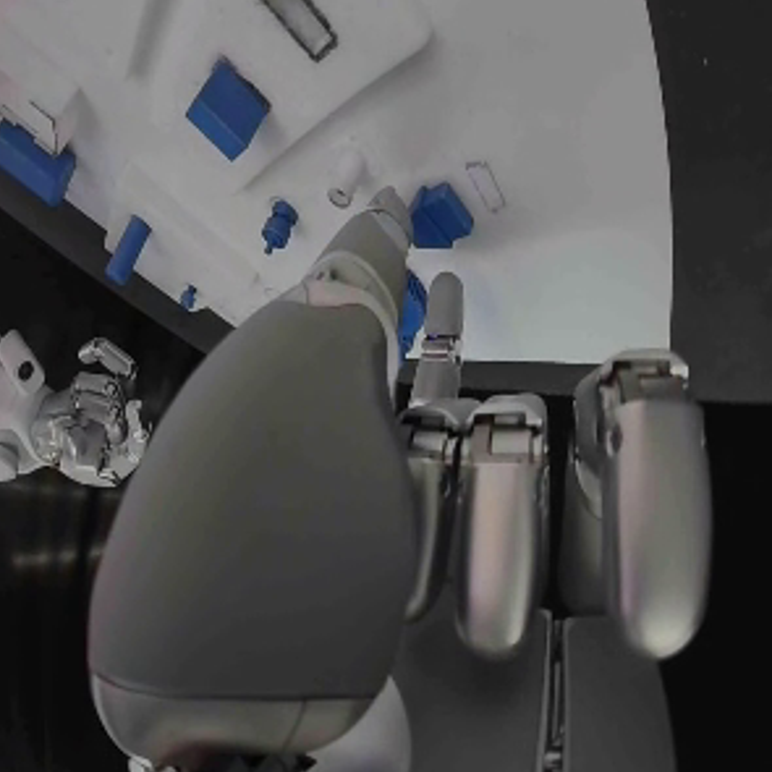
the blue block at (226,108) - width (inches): 0.8
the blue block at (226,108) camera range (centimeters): 10.1
